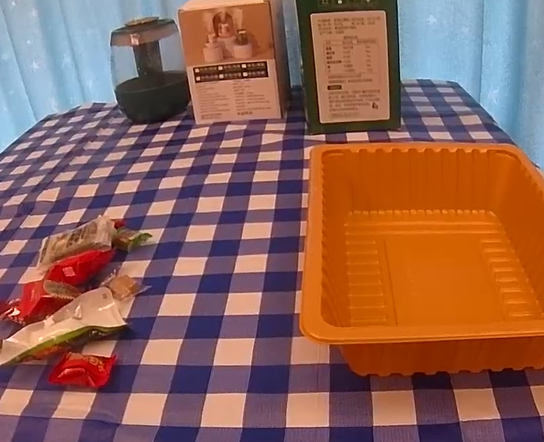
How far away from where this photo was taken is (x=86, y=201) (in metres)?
0.620

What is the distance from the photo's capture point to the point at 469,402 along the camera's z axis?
314 mm

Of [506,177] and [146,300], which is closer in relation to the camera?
[146,300]

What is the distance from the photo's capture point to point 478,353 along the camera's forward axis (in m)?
0.310

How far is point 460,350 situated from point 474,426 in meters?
0.051

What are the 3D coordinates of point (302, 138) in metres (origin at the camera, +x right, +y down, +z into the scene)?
(0.041, -0.111, 0.695)

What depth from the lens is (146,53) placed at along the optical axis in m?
0.818

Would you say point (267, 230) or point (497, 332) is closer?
point (497, 332)

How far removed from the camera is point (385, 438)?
0.298 metres

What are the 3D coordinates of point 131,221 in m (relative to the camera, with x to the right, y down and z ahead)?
(-0.155, -0.003, 0.569)

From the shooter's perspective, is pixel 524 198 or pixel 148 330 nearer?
pixel 148 330

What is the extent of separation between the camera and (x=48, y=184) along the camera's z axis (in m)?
0.674

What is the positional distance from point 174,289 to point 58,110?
1004 millimetres

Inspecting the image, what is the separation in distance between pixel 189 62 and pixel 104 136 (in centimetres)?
18.6

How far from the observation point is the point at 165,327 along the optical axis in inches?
16.19

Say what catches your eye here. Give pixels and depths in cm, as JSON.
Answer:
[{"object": "empty orange tray", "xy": [462, 335], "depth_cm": 28.3}, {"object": "tabletop", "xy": [267, 405], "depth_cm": 33.3}]

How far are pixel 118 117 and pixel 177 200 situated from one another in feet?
1.259

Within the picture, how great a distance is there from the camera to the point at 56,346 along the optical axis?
0.383 m
